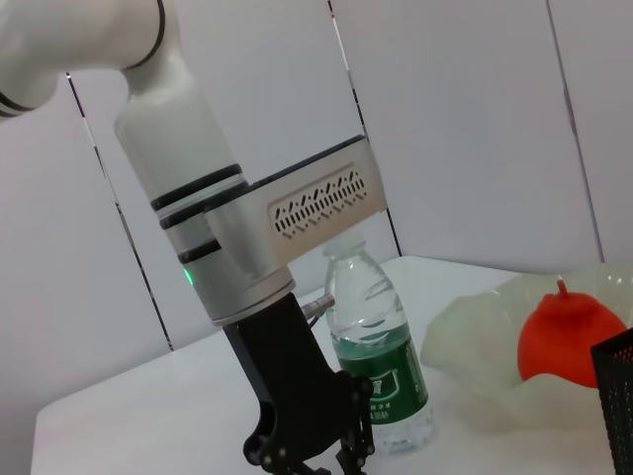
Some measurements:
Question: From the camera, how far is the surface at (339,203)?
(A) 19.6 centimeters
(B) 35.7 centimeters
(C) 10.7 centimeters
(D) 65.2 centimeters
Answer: (B) 35.7 centimeters

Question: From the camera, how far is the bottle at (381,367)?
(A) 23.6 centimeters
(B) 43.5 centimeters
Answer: (B) 43.5 centimeters

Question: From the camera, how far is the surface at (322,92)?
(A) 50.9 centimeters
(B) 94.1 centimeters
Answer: (B) 94.1 centimeters

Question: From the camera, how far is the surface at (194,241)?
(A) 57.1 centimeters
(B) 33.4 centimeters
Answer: (B) 33.4 centimeters

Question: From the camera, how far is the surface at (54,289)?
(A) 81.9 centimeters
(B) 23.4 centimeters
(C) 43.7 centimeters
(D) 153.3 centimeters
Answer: (A) 81.9 centimeters

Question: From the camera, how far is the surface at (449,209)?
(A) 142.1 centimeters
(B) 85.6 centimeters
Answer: (B) 85.6 centimeters

